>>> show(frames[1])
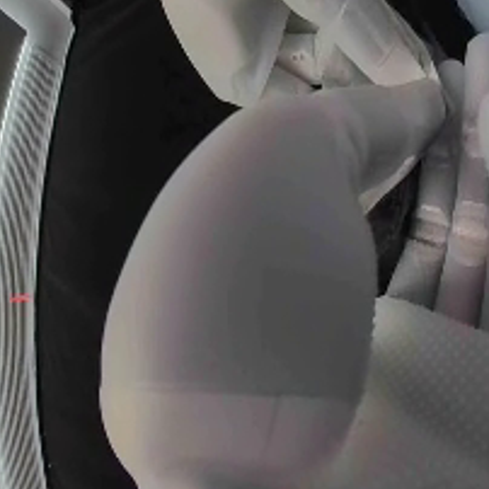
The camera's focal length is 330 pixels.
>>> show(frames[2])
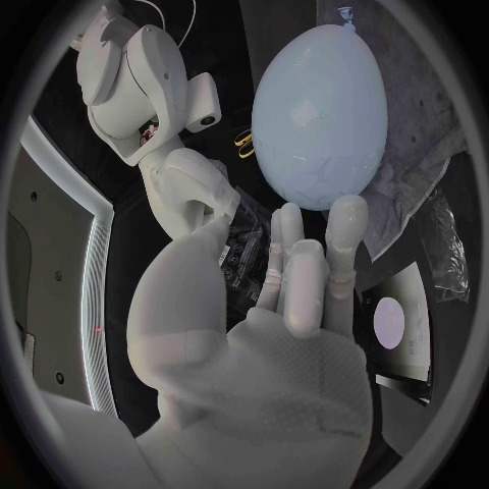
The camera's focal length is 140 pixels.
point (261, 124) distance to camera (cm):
12
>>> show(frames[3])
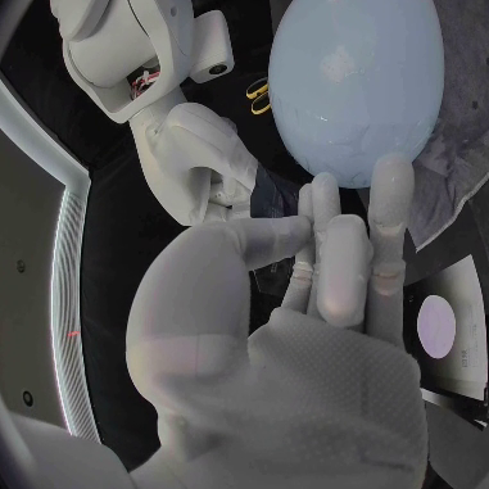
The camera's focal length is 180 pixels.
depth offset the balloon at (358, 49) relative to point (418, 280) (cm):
-13
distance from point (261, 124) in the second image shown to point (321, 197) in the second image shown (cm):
9
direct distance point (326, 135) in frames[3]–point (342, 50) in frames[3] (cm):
5
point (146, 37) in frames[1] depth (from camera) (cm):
95
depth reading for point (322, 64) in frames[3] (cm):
8
